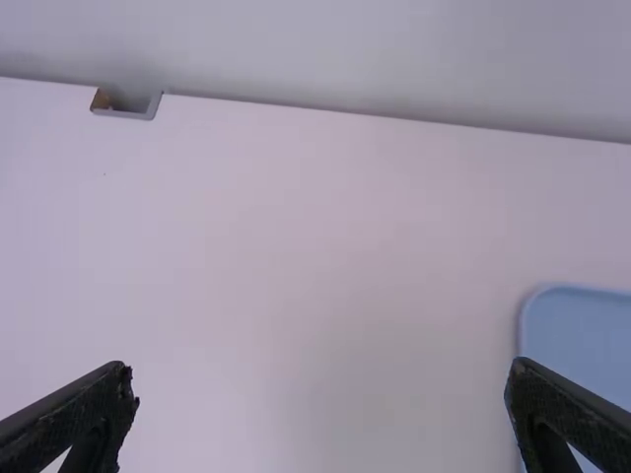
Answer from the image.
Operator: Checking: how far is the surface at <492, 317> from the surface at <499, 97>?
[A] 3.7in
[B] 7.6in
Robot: B
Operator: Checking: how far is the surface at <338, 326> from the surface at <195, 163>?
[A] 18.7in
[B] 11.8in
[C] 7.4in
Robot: C
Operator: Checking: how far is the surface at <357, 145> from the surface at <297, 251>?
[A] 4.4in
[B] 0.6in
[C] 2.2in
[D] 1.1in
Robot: A
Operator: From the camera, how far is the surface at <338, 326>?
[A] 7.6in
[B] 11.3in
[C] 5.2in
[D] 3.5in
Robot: B
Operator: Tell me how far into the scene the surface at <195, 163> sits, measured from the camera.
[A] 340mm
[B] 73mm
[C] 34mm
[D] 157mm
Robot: A
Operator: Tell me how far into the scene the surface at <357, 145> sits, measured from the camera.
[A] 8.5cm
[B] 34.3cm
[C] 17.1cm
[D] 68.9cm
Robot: B
